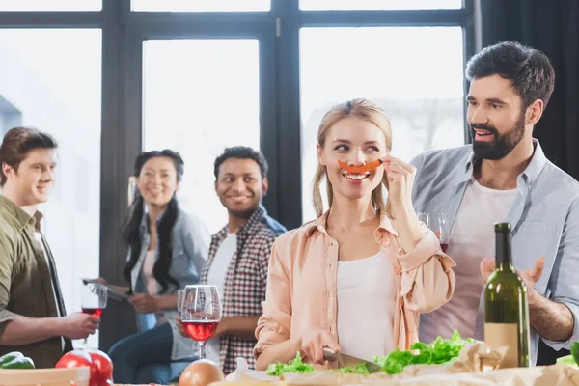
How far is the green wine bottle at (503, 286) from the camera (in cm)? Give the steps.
Opposite edges: (504, 222), (507, 367)
Actual size across the line of sight ~ 22.2 cm
Size in the image = sqrt((507 - 504)**2 + (367 - 222)**2) = 145 px
Focal length ~ 1210 px
Depth = focal length * actual size / size in the image = 1210 * 22.2 / 145 = 185.3 cm
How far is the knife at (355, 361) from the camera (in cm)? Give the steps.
Opposite edges: (323, 351), (379, 370)
Actual size across the line of sight ~ 10.5 cm
Size in the image = sqrt((379 - 323)**2 + (370 - 351)**2) = 59 px
Depth = focal length * actual size / size in the image = 1210 * 10.5 / 59 = 215.3 cm
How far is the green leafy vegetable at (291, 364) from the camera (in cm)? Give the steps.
Opposite edges: (265, 372), (313, 366)
Actual size across the line of sight ~ 7.6 cm
Size in the image = sqrt((313 - 265)**2 + (372 - 366)**2) = 48 px
Depth = focal length * actual size / size in the image = 1210 * 7.6 / 48 = 191.6 cm
